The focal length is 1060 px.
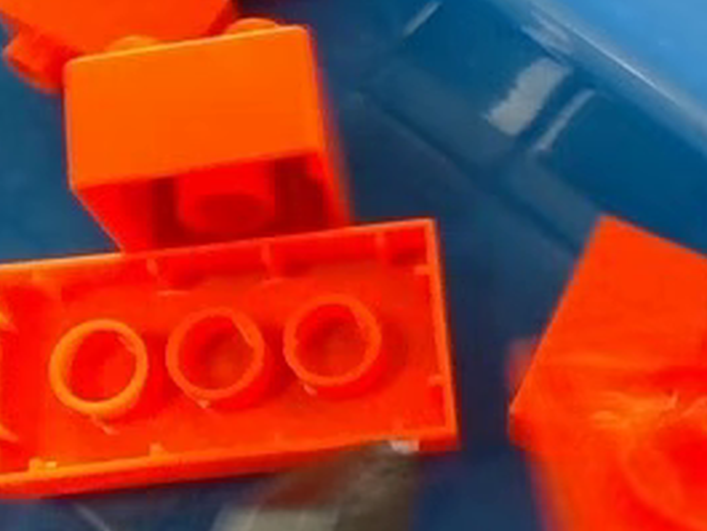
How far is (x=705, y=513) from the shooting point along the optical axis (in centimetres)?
11.3

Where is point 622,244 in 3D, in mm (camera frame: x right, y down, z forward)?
(37, -3, 141)

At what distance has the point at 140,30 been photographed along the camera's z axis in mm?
168

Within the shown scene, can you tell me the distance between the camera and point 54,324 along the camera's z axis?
152mm

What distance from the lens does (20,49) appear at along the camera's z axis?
0.175 meters

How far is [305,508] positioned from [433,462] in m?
0.065

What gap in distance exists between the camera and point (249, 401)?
0.142 m

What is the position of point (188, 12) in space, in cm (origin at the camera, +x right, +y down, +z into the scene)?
(-2.4, -3.7, 16.9)

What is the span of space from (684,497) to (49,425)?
0.277 feet

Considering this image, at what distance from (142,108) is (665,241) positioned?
0.071 m

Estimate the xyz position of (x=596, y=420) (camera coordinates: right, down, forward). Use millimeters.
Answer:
(29, 18, 121)

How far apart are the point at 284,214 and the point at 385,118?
27 millimetres

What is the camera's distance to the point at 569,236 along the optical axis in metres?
0.157

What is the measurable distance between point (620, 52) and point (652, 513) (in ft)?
0.272

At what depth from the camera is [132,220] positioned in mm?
148

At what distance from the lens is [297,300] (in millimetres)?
147

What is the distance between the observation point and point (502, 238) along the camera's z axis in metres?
0.158

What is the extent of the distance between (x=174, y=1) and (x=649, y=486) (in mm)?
103
